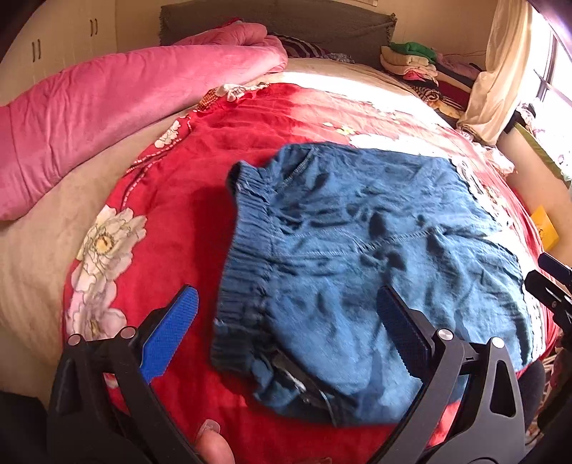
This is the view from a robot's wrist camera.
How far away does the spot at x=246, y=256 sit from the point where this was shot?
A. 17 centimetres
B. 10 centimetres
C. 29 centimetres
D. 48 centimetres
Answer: A.
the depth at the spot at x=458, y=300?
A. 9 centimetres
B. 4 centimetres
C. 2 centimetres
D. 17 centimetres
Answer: D.
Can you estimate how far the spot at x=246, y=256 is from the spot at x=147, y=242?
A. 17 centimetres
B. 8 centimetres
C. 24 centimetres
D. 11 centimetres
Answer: D.
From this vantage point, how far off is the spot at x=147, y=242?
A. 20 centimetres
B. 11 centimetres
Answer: A.
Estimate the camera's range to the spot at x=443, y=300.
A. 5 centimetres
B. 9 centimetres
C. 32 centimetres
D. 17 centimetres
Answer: D.
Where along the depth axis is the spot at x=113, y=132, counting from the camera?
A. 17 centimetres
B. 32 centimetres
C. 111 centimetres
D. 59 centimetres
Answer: B.
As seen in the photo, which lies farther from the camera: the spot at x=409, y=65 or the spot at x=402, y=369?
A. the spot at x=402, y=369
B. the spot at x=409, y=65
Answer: B.
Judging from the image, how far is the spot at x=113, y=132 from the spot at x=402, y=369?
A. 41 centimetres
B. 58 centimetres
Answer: B.
